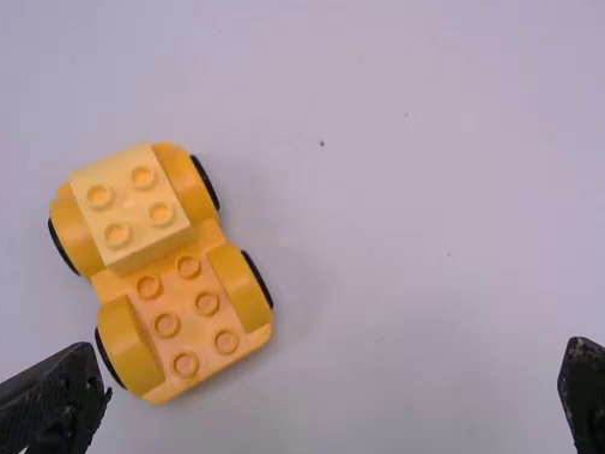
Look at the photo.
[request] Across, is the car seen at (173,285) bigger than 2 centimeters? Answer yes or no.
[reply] Yes.
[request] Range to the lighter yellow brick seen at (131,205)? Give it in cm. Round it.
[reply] I'd say 17 centimeters.
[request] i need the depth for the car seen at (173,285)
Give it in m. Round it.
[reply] Looks like 0.18 meters.
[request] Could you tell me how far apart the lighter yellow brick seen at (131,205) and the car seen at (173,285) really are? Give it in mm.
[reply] Straight line: 34 millimeters.
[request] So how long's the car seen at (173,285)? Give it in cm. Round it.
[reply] Roughly 9 centimeters.
